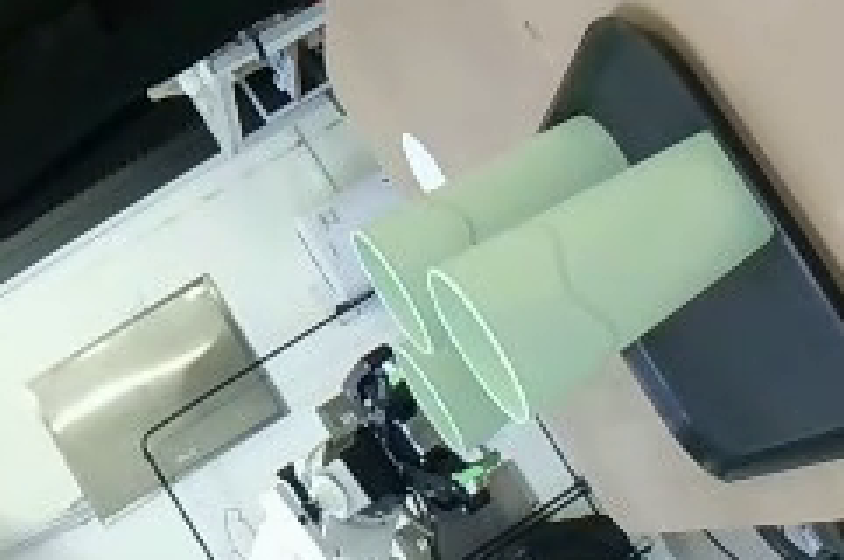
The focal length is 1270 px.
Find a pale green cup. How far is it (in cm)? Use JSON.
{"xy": [558, 292], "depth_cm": 56.8}
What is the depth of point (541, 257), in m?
0.571
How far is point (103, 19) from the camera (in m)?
2.423
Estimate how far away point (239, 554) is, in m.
4.464
